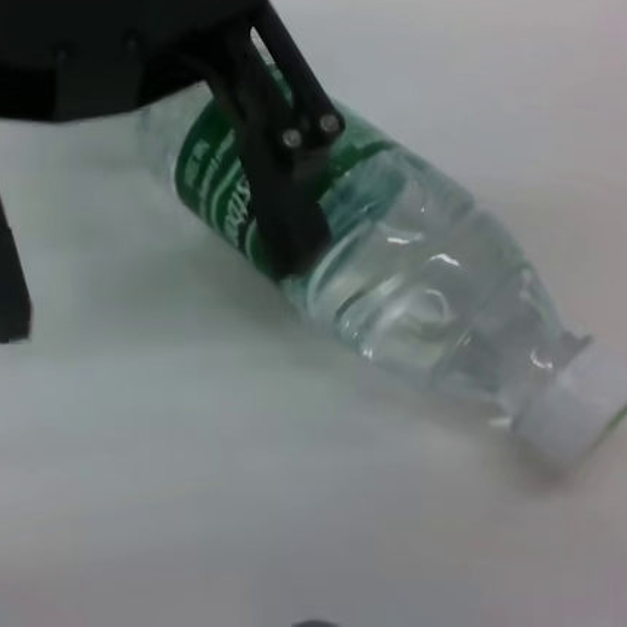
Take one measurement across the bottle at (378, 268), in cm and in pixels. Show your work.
Real span ≈ 5.7 cm
Opposite edges: (333, 333), (444, 175)
Span in pixels = √((444 - 333)² + (333 - 175)²) = 193 px
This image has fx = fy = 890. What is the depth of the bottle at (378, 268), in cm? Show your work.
Depth = focal length × real span / span in pixels = 890 × 5.7 / 193 = 26.3 cm
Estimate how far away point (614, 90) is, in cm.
35.7
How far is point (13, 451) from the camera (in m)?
0.275
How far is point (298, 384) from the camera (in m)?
0.285
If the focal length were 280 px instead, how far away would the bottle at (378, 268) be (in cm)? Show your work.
Depth = focal length × real span / span in pixels = 280 × 5.7 / 193 = 8.3 cm
